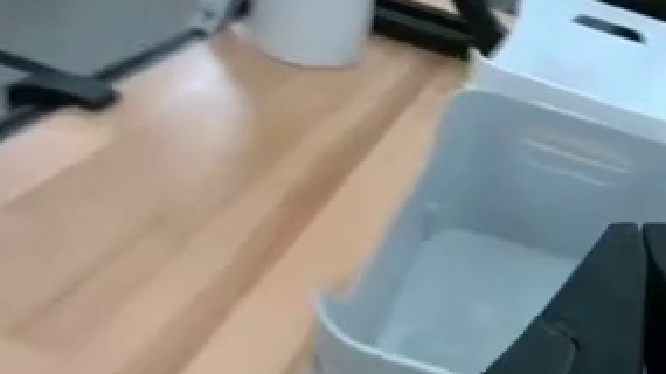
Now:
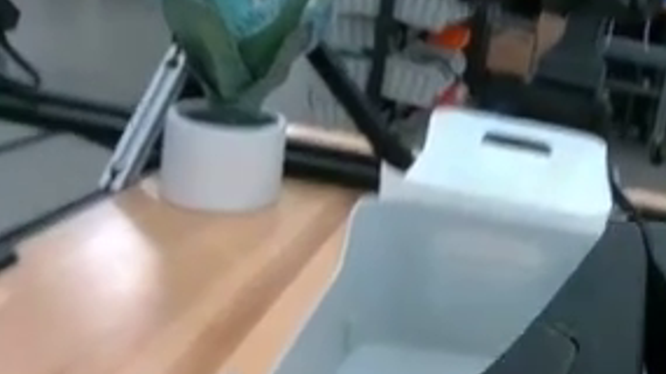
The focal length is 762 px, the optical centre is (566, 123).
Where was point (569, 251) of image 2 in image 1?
[654, 157]
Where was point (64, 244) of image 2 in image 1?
[162, 86]
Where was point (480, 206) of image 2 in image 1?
[571, 107]
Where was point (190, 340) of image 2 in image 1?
[277, 197]
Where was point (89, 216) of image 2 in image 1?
[185, 58]
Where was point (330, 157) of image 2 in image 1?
[417, 17]
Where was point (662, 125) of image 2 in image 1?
out of view
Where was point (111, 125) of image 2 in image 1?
out of view
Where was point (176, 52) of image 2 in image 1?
out of view
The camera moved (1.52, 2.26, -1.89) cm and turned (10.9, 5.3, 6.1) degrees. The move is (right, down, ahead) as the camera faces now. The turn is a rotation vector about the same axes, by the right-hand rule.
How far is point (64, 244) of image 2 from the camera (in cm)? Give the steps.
In image 1: (162, 86)
Lens distortion: too large to triangulate
Estimated depth ≈ 51.7 cm
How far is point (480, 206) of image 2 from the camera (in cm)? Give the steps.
In image 1: (571, 107)
Lens distortion: small
Corrected for the turn = (571, 107) rotated by (-10.9, -5.3, -6.1) degrees = (506, 257)
Parallax in y = 257 - 206 = 51 px
Pixels from centre = 257 - 123 = 134 px
Depth = (focal length * move down - pixels from centre * move ahead) / parallax = (762 * 2.26 - 134 * (-1.89)) / 51 = (1722.12 - (-253.26)) / 51 = 1975.38 / 51 = 38.7 cm
